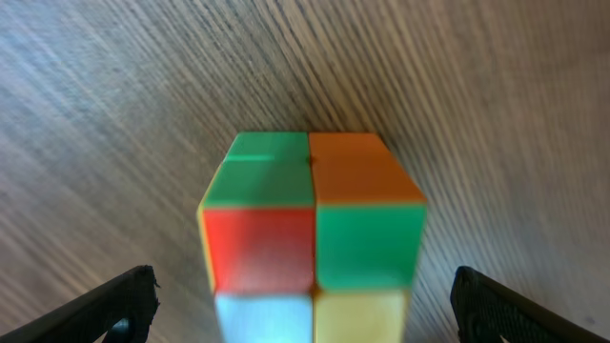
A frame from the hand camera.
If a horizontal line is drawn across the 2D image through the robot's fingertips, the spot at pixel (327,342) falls below it.
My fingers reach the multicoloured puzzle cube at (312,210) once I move 2 millimeters right, 36 millimeters up and 15 millimeters back.
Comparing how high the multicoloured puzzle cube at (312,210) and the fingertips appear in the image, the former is higher.
